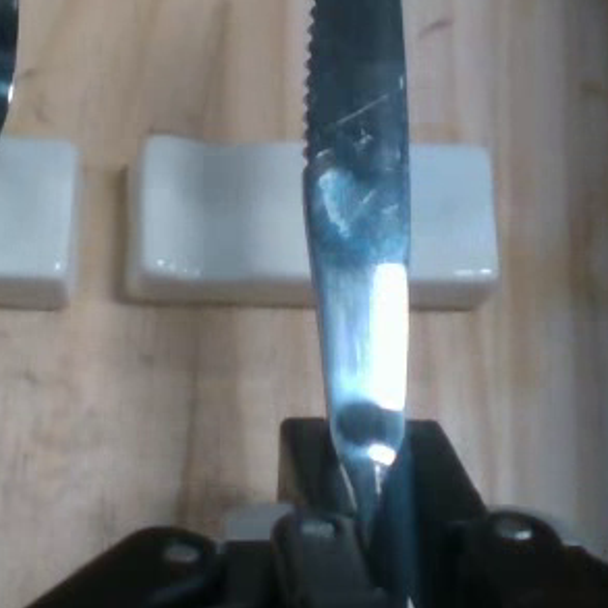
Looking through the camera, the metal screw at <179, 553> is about 14 centimetres away.
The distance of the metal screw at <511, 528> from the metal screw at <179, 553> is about 4 centimetres.
